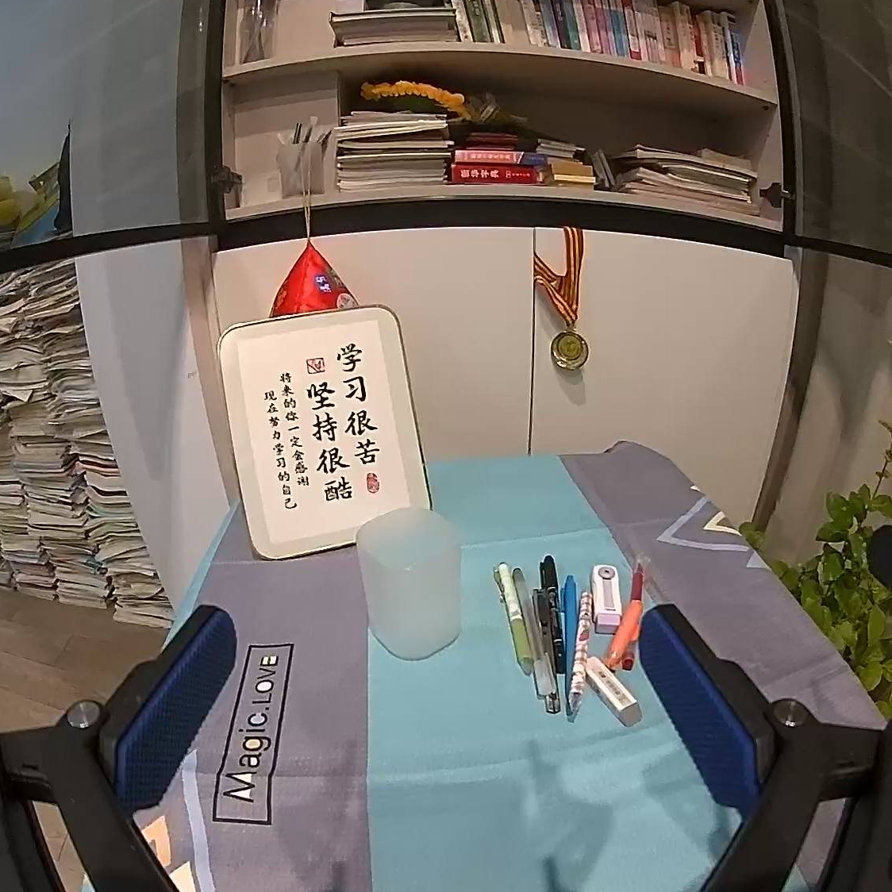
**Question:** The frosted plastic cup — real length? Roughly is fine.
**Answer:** 120 millimetres

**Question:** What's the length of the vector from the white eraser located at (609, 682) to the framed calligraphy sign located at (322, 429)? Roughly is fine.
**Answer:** 353 millimetres

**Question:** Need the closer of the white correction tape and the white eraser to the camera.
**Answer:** the white eraser

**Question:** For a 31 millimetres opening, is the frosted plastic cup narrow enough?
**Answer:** no

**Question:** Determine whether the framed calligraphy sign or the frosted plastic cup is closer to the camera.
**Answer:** the frosted plastic cup

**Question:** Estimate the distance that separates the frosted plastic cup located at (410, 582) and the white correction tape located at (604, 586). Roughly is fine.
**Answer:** 186 millimetres

